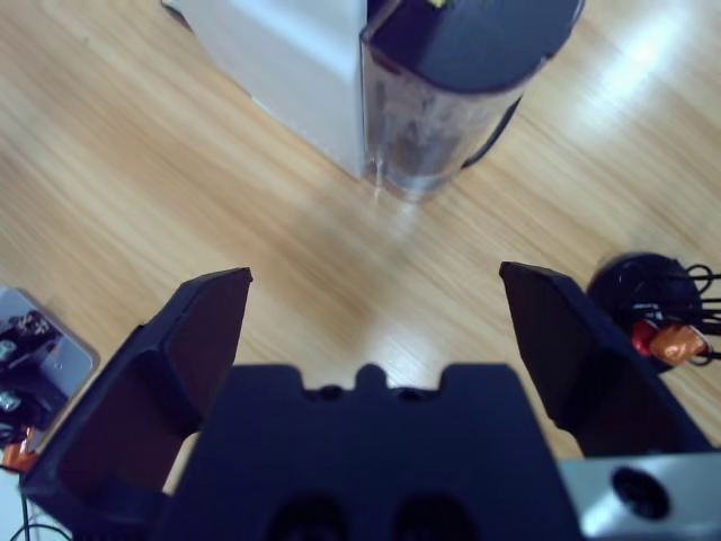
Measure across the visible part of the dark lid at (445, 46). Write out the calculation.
Real span ≈ 8.0 cm
Edges: (373, 46), (560, 46)
Span in the image = 560 - 373 = 187 px
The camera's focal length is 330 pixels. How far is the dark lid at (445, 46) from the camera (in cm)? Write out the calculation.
Distance from the camera = focal length · real span / span in the image = 330 · 8.0 / 187 = 14.1 cm
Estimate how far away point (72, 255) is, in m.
0.30
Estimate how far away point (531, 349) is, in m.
0.10
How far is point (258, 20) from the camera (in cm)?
17.6
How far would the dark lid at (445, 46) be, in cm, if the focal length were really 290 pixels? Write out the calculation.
Distance from the camera = focal length · real span / span in the image = 290 · 8.0 / 187 = 12.4 cm
